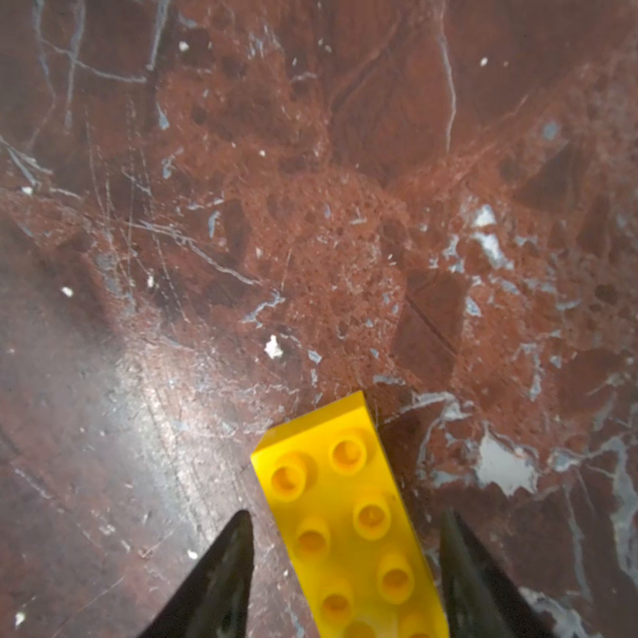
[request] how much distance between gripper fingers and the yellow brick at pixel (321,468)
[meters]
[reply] About 0.018m straight-line.
